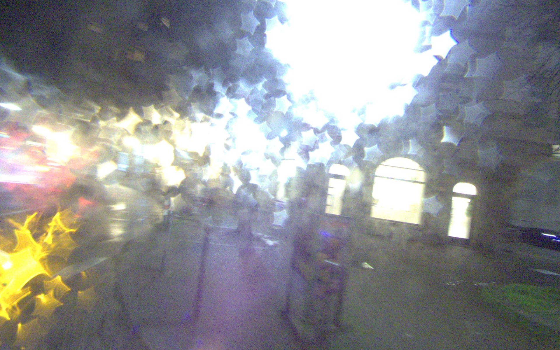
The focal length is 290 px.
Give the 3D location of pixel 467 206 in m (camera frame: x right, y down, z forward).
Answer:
(8.29, 1.02, 12.85)

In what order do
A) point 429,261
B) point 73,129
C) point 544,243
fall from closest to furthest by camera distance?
1. point 429,261
2. point 544,243
3. point 73,129

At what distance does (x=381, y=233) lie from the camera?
12.4 metres

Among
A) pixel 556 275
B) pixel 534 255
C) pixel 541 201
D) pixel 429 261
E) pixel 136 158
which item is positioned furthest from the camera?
pixel 541 201

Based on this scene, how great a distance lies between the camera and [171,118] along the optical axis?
2822cm

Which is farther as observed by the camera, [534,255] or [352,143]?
[534,255]

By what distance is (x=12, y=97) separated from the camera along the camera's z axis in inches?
751

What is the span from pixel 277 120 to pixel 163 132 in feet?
57.9

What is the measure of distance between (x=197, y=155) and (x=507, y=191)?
21852 mm

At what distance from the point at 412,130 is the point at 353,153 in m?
2.73

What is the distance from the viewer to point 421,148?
12455mm

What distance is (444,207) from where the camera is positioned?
12345 millimetres

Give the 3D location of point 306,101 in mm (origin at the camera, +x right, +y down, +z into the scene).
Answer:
(251, -789, 2913)

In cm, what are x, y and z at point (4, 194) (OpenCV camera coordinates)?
(-872, 36, 907)

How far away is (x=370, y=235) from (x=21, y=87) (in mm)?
19631

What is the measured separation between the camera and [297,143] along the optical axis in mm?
13433

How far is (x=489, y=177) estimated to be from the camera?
1224cm

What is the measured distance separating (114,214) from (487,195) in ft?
46.6

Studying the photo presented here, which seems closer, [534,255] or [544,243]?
[534,255]

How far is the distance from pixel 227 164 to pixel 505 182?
17.0m

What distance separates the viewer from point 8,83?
727 inches

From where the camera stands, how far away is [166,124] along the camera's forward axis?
1141 inches

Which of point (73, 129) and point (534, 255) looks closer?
point (534, 255)
